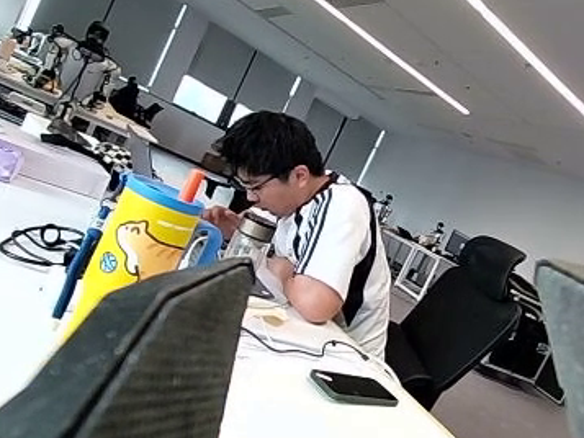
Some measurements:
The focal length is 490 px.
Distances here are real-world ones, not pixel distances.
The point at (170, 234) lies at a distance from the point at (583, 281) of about 20.8 inches.
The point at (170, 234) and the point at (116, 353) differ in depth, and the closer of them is the point at (116, 353).
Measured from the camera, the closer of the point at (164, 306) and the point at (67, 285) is the point at (164, 306).
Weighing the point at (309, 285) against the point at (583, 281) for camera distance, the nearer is the point at (583, 281).
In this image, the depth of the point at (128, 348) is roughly 2.6 inches.
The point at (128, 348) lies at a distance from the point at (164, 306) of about 0.4 inches.
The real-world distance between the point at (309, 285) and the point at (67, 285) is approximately 21.7 inches.
